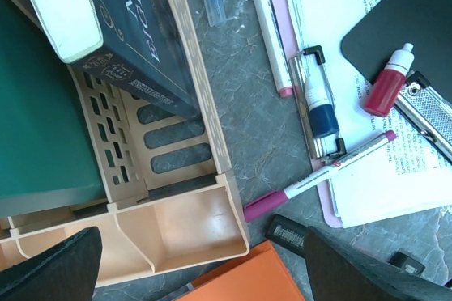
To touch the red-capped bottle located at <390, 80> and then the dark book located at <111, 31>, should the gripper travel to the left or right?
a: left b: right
a
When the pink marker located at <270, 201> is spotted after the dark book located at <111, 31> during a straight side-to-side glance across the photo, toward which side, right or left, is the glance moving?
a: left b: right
b
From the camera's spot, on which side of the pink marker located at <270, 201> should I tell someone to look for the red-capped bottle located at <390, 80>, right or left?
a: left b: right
b
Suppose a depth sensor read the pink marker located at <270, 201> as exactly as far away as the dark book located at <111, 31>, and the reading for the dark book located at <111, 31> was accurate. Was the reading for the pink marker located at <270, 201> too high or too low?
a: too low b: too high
a
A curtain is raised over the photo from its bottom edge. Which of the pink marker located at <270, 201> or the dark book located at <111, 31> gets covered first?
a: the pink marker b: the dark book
a
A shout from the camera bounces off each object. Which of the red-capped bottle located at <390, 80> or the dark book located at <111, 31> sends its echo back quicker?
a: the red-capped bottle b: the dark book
b
